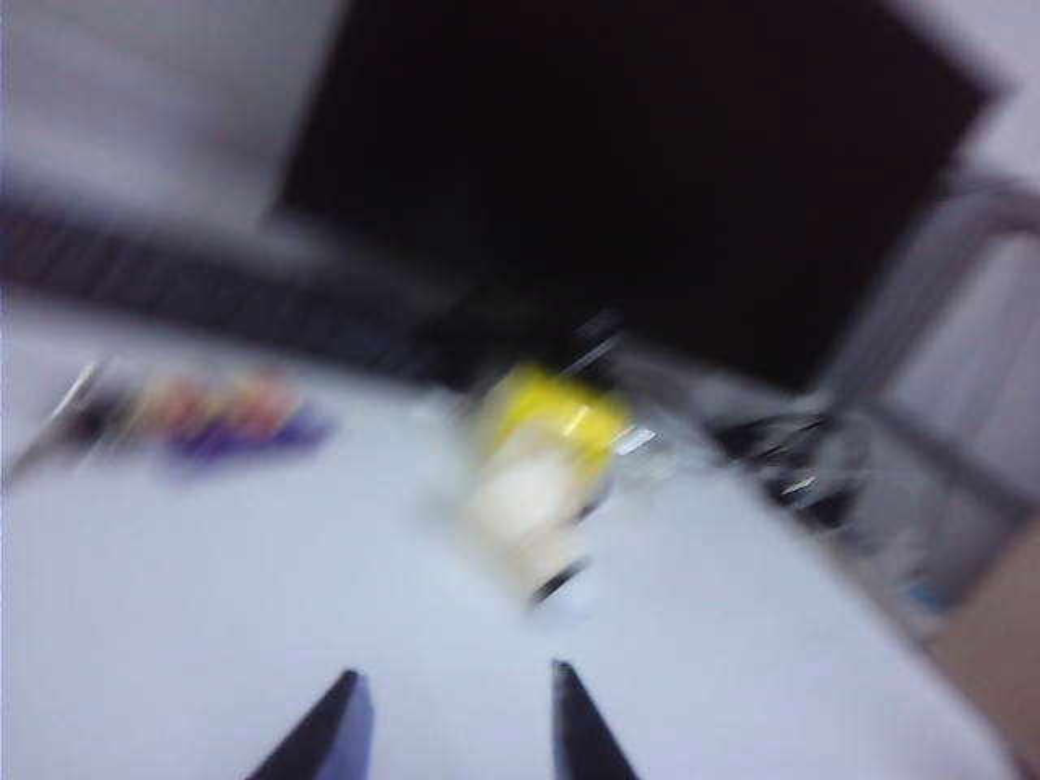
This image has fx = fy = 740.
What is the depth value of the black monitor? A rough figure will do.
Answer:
58 cm.
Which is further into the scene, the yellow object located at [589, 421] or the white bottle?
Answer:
The yellow object.
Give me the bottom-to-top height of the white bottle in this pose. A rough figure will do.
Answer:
4 cm.
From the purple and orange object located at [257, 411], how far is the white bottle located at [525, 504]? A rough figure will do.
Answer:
16 cm.
